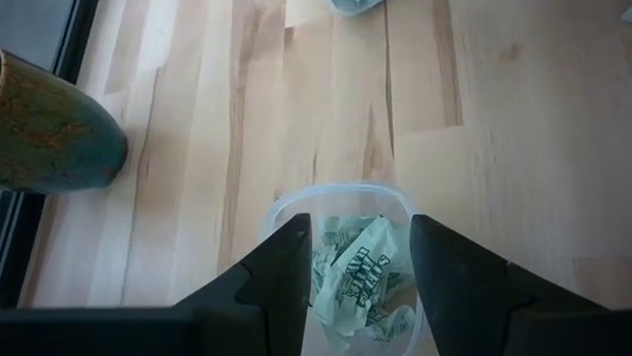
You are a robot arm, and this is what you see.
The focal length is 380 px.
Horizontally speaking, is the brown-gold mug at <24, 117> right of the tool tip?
No
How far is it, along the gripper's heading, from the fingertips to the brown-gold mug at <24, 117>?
15.0 centimeters
